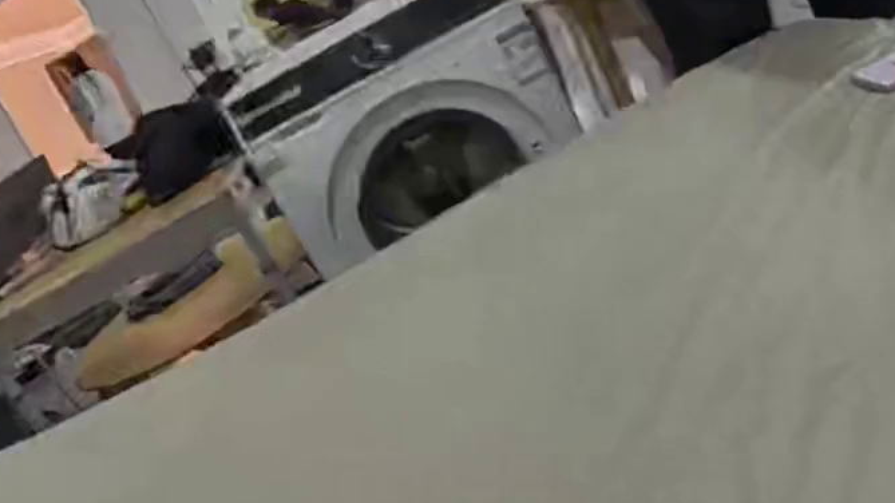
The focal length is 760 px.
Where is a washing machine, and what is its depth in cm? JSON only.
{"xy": [381, 122], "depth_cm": 142.4}
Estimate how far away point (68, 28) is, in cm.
604.7
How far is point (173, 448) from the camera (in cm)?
85.1
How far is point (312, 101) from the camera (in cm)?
141.1
